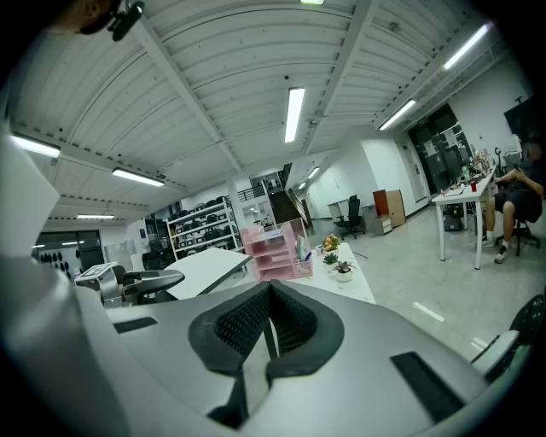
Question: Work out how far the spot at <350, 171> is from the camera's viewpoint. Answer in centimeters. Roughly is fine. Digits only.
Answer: 333

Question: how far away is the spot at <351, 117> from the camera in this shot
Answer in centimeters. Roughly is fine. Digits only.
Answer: 216

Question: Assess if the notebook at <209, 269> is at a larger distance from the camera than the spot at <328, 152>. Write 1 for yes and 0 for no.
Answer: 0

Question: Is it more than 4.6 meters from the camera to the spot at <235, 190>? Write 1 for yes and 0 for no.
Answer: 0

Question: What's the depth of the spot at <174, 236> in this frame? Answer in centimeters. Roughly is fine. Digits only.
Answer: 328

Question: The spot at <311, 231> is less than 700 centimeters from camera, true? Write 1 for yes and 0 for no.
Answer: 1

